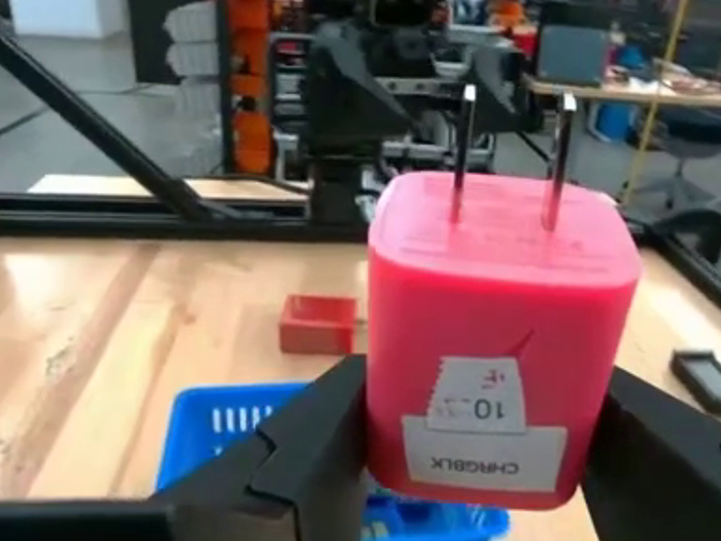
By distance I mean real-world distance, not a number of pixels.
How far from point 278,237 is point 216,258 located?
2.69 inches

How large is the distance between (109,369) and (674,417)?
1.370ft

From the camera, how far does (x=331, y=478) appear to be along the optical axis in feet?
0.235

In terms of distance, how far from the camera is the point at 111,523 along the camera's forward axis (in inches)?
1.39

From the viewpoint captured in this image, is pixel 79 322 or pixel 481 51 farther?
pixel 79 322

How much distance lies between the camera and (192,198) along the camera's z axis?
61.5 cm

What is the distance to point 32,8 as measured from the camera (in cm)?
453.5

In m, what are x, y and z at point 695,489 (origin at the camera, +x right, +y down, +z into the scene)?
(0.035, 0.023, 0.061)

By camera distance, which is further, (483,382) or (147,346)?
(147,346)

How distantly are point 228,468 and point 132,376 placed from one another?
1.277 ft

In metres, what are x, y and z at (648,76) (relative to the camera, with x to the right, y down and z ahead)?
(1.127, -0.760, 2.275)

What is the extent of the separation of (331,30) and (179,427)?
0.246 metres

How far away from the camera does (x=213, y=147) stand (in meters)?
2.678

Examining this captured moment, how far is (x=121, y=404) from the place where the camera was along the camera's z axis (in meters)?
0.399

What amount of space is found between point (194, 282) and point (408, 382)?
49.2 cm

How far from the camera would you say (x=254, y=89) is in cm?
245.8

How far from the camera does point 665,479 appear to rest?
0.219ft

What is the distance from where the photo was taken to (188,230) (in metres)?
0.616

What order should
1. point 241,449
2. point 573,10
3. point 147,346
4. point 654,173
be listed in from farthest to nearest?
point 654,173 → point 573,10 → point 147,346 → point 241,449

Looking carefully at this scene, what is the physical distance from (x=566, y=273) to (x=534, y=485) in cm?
3.2

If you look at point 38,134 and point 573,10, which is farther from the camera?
point 38,134

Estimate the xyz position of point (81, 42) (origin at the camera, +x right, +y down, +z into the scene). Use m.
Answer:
(-2.080, -1.712, 4.696)

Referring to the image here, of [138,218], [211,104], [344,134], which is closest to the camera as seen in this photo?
[344,134]
